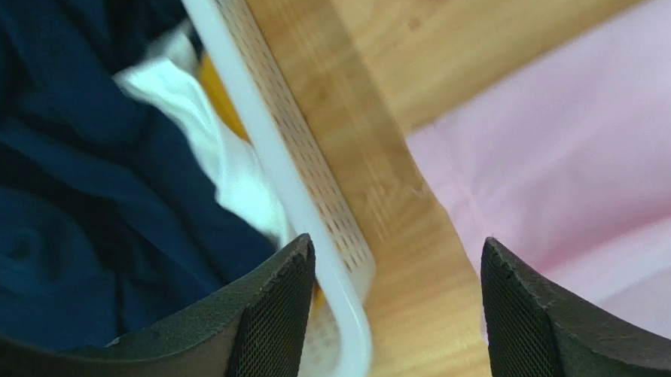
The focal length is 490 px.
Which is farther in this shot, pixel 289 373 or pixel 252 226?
pixel 252 226

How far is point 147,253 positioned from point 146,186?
0.036 meters

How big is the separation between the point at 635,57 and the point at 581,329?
208 mm

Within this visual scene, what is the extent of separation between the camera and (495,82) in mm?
264

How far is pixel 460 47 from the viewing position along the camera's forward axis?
0.890 feet

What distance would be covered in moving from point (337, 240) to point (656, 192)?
0.545ft

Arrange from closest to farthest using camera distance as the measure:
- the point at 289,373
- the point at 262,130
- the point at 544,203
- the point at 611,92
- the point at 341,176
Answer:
the point at 289,373 < the point at 262,130 < the point at 611,92 < the point at 544,203 < the point at 341,176

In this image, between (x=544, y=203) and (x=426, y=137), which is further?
(x=426, y=137)

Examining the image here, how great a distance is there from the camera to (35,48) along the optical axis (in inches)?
9.53

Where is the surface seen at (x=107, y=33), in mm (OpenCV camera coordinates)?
(-114, -78, 261)

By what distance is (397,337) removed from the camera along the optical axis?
314 mm

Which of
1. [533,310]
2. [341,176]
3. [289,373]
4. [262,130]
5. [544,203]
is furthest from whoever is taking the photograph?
[341,176]

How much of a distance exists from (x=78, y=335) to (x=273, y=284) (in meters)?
0.200

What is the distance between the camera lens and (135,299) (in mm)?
257

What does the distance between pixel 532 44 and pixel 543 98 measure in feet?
0.099

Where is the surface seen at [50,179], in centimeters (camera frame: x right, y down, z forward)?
(-13.9, -0.4, 25.9)

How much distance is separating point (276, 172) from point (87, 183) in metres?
0.104

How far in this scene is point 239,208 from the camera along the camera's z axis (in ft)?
0.781

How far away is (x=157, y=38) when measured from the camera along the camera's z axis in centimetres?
29.1

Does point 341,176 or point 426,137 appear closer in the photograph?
point 426,137

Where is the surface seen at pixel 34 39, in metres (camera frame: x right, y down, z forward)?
(-0.137, -0.068, 0.241)

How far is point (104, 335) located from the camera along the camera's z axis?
10.19 inches

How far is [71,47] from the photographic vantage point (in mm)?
248
